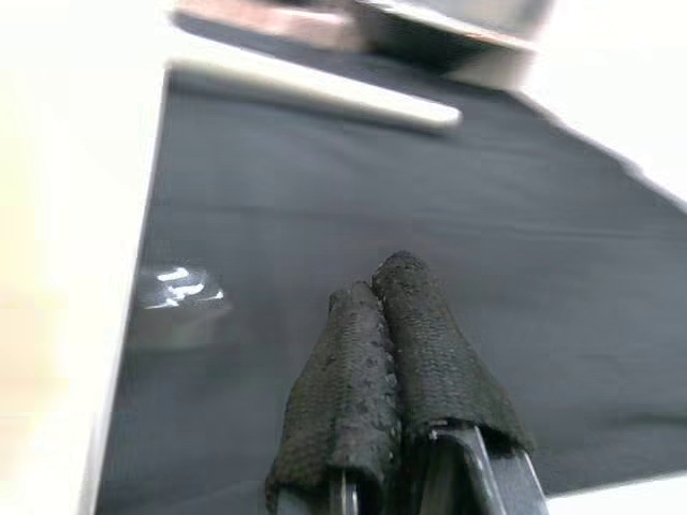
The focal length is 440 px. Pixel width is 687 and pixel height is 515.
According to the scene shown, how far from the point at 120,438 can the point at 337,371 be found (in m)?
0.155

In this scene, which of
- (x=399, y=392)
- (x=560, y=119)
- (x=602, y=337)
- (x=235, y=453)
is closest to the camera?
(x=399, y=392)

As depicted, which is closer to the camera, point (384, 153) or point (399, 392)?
point (399, 392)

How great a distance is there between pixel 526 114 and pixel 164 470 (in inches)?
33.53

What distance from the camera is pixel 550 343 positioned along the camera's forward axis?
305 mm

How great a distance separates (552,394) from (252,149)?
312mm

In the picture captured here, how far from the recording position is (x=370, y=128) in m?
0.526

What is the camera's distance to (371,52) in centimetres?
84.7

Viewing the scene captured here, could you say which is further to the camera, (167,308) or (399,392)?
(167,308)

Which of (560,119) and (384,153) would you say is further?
(560,119)

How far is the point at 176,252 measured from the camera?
0.270 meters

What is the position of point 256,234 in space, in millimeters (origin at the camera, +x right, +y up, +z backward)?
(-64, 16, -308)

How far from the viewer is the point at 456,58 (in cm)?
87.8

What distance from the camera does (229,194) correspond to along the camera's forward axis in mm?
335

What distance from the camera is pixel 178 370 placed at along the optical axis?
0.208 metres

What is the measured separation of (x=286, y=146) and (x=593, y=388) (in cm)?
32.6

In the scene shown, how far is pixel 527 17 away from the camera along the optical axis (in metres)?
0.869

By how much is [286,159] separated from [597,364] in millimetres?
304

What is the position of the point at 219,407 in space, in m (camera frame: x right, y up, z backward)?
(-0.059, -0.070, -0.201)

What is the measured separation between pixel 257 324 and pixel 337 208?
0.493 ft

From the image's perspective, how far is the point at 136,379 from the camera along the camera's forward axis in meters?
0.197

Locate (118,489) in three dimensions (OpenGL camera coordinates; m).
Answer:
(-0.084, -0.086, -0.159)

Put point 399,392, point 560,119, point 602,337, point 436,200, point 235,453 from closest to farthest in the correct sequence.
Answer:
point 399,392 → point 235,453 → point 602,337 → point 436,200 → point 560,119
